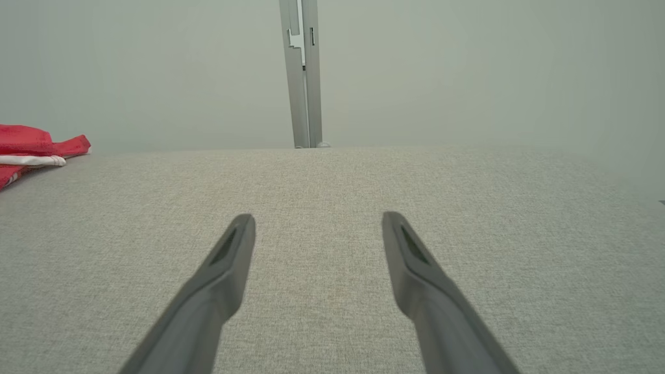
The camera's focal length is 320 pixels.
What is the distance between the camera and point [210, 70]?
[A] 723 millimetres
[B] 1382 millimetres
A
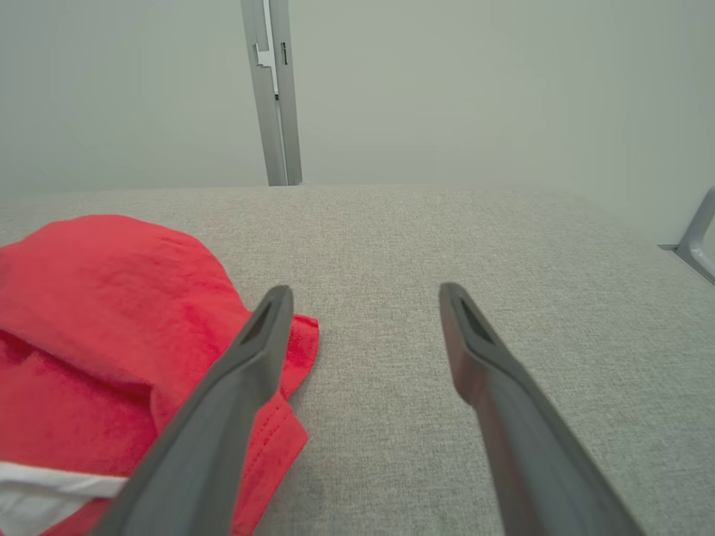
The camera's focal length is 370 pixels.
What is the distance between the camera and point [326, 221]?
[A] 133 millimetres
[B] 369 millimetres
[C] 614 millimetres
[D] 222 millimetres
B
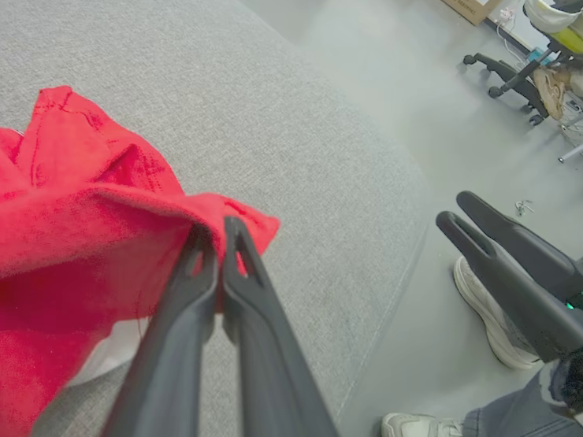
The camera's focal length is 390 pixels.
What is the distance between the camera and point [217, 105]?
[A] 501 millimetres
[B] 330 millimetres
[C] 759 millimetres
B
